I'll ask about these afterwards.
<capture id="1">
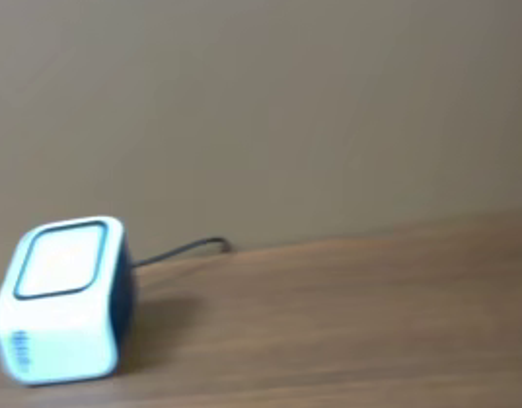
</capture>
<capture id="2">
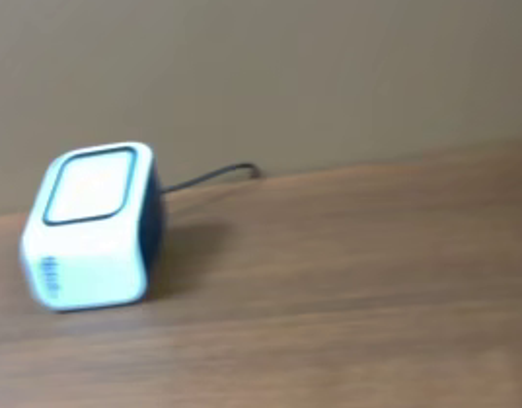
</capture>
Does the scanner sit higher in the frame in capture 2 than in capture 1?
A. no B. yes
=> B
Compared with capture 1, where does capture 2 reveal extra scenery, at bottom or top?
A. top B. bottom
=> B
